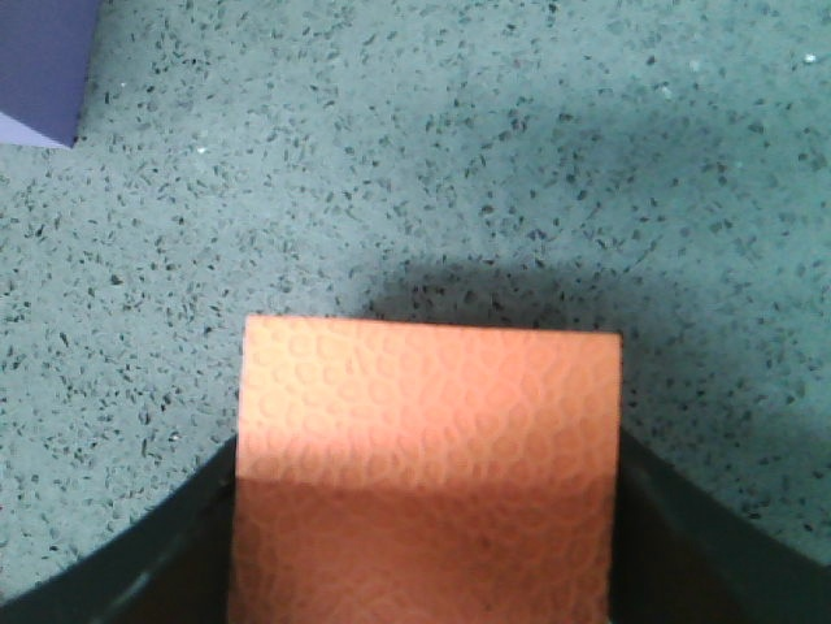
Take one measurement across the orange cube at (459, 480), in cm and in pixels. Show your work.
Real span ≈ 5.4 cm
Endpoints: (236, 468), (614, 489)
Span in pixels = √((614 − 236)² + (489 − 468)²) = 379 px
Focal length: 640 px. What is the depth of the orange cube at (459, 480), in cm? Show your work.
Distance from the camera = focal length × real span ÷ span in pixels = 640 × 5.4 ÷ 379 = 9.1 cm
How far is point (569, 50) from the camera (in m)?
0.167
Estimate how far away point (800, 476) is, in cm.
14.8
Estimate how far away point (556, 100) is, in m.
0.166
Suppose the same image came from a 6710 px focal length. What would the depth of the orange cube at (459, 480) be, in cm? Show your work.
Distance from the camera = focal length × real span ÷ span in pixels = 6710 × 5.4 ÷ 379 = 95.6 cm
